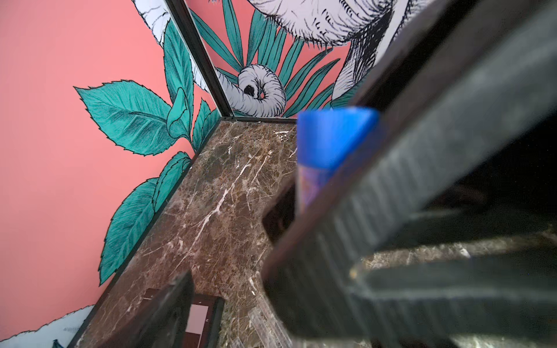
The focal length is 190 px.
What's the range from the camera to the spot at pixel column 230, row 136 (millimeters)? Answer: 599 mm.
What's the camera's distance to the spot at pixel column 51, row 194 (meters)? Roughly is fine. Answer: 0.34 m.
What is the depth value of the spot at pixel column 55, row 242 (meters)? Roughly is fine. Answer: 0.35 m.
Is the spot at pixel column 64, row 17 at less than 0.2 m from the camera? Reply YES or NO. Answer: NO.
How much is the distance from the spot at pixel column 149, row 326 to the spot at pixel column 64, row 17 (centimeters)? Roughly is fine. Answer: 50 cm.
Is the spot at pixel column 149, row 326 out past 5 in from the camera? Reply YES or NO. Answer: NO.
